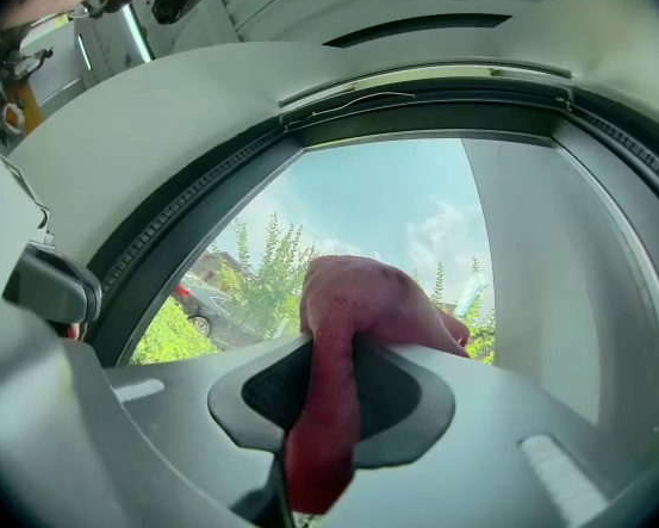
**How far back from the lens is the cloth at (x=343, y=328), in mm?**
97 millimeters or so.

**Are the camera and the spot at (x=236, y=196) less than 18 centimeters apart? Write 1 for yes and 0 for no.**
0

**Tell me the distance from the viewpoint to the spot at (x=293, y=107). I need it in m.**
Looks like 0.412 meters.

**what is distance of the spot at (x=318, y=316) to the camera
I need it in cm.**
It's about 10.3 centimeters away.

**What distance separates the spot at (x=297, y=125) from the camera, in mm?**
That's 390 millimeters.

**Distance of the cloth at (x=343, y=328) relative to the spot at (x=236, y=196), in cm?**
That's roughly 37.0 centimeters.

